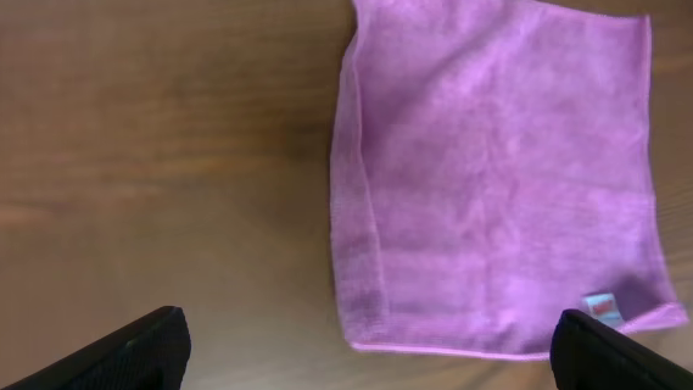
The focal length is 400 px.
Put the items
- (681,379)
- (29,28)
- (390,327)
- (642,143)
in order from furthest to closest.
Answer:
(642,143) > (29,28) > (390,327) > (681,379)

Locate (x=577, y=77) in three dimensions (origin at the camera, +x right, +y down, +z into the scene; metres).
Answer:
(0.206, -0.105, 0.337)

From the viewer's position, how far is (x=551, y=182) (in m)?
0.312

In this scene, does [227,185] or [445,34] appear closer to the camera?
[227,185]

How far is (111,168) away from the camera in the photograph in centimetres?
28.4

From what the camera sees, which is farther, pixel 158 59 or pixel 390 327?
pixel 158 59

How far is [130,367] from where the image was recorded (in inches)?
3.01

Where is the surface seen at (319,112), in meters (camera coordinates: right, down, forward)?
(-0.020, -0.064, 0.307)

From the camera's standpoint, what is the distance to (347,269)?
278mm

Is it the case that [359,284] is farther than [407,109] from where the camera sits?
No

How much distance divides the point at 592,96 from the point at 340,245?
0.258m

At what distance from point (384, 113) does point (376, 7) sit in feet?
0.320

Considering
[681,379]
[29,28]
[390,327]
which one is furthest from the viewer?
[29,28]

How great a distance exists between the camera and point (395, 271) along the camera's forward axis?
284mm

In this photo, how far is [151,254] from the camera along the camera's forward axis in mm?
274

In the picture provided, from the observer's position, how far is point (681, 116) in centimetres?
33.9

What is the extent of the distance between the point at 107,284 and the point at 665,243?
0.423 meters

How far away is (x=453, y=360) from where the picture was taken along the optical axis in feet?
0.909

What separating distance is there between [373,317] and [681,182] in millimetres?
292

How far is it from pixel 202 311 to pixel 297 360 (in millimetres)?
71

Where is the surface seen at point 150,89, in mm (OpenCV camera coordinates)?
(-145, -78, 299)

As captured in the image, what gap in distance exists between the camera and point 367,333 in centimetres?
27.2

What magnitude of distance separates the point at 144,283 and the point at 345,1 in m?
0.266
